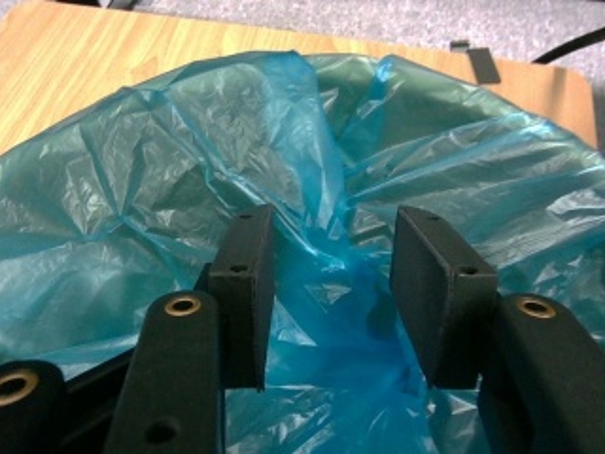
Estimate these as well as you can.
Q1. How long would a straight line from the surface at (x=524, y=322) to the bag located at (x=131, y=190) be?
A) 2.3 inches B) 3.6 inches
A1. B) 3.6 inches

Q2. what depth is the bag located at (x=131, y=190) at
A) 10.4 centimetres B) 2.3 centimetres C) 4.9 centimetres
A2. A) 10.4 centimetres

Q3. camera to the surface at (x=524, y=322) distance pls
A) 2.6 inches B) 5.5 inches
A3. A) 2.6 inches

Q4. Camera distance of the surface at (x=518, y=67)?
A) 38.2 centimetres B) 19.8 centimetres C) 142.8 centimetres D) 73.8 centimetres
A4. A) 38.2 centimetres

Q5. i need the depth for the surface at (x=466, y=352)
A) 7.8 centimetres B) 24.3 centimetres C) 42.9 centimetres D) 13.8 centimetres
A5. A) 7.8 centimetres

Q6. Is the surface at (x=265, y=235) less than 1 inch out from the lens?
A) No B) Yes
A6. A) No

